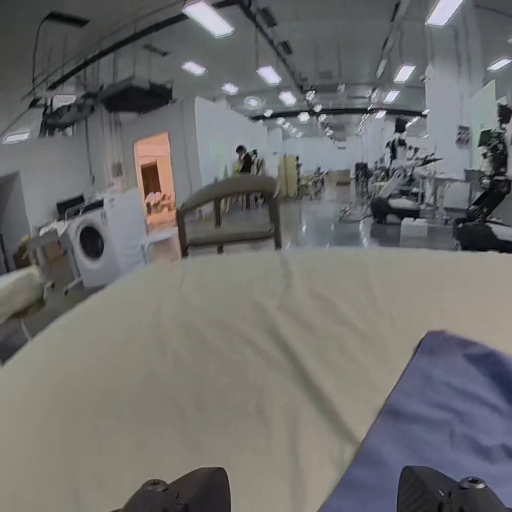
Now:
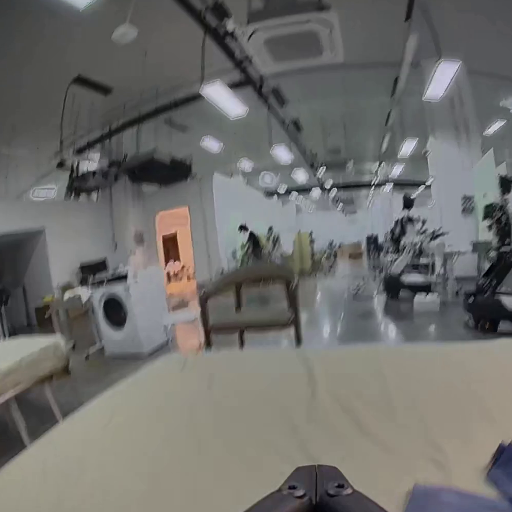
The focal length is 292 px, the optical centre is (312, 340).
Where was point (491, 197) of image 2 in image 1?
[488, 126]
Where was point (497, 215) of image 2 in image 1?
[493, 142]
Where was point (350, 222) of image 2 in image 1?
[339, 149]
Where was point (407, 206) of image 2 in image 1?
[399, 130]
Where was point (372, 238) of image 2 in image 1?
[361, 165]
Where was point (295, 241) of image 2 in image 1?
[281, 165]
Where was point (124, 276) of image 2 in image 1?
[100, 202]
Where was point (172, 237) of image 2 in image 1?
[152, 166]
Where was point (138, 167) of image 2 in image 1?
[115, 96]
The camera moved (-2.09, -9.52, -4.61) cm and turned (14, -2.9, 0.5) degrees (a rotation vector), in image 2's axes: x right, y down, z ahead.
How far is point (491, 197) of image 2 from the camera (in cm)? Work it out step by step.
Match in image 1: (488, 126)
Lens distortion: too large to triangulate
Depth by eye ≈ 314.4 cm
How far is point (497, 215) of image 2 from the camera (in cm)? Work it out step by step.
Match in image 1: (493, 142)
Lens distortion: too large to triangulate
Depth by eye ≈ 222.9 cm
